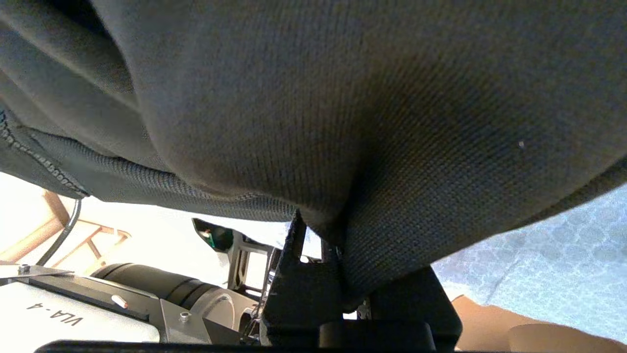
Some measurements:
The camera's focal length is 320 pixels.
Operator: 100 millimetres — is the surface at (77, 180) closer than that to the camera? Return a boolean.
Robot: False
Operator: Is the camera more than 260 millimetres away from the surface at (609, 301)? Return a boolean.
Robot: False
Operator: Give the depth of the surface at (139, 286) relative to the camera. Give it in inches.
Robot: About 15.3 inches from the camera.
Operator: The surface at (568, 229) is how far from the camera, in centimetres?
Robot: It's 11.5 centimetres away.
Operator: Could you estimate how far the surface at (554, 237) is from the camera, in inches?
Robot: Looks like 4.7 inches.
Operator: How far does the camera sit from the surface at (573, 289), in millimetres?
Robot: Its depth is about 132 millimetres.
